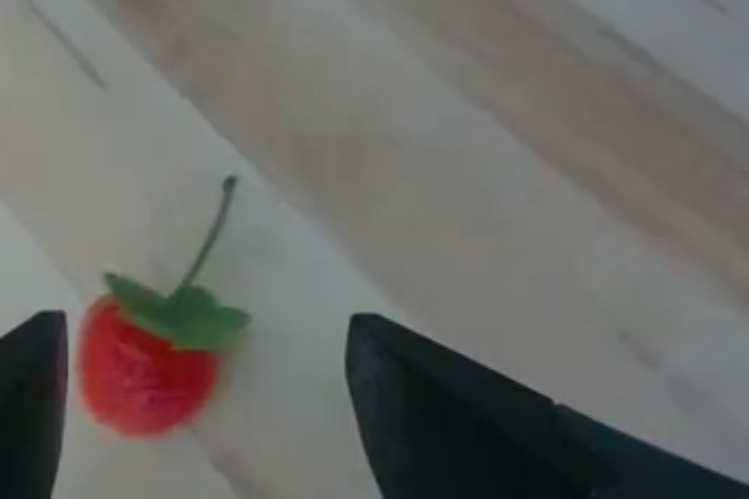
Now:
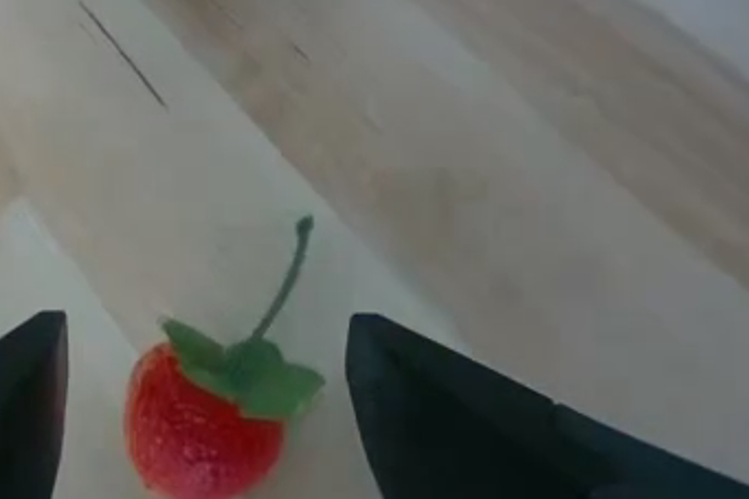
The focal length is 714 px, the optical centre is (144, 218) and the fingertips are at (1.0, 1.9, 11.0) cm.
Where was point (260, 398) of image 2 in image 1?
[191, 333]
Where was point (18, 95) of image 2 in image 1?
out of view
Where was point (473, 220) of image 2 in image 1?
[378, 170]
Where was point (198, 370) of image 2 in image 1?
[137, 314]
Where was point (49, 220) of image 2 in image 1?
[5, 198]
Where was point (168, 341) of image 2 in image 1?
[110, 293]
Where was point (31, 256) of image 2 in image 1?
out of view
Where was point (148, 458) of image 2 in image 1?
[96, 395]
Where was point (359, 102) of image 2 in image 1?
[276, 72]
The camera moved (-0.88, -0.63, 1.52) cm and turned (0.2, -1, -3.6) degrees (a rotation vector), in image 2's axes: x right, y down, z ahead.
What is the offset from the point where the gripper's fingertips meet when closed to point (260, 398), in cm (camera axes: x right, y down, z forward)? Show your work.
Match in image 1: (191, 333)
Lens distortion: small
Without the rotation = (191, 333) rotated by (-0.2, 1, 3.6) degrees = (196, 339)
Disparity in x = 196 - 260 = -64 px
Pixels from centre = 196 - 144 = 52 px
Depth = (focal length · move right - pixels from centre · move ahead) / disparity = (714 · (-0.88) - 52 · 1.52) / (-64) = (-628.32 - 79.04) / (-64) = -707.36 / (-64) = 11.1 cm
Right of the camera = (x - centre x) · depth / focal length = (260 - 144) · 11.1 / 714 = 1.8 cm
Down from the camera = (y - centre y) · depth / focal length = (398 - 218) · 11.1 / 714 = 2.8 cm
Offset = (right, down, depth) - fingertips = (1.8, 2.8, 11.1) - (1.0, 1.9, 11.0) = (0.8, 0.9, 0.1) cm
Between the fingers? yes
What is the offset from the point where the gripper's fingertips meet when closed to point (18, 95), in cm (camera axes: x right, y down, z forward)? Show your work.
Match in image 1: out of view, so can't triangulate
Estimated depth ≈ 15.7 cm
Right of the camera = (x - centre x) · depth / focal length = (18 - 144) · 15.7 / 714 = -2.8 cm
Down from the camera = (y - centre y) · depth / focal length = (95 - 218) · 15.7 / 714 = -2.7 cm
Offset = (right, down, depth) - fingertips = (-2.8, -2.7, 15.7) - (1.0, 1.9, 11.0) = (-3.8, -4.6, 4.7) cm
Between the fingers? no
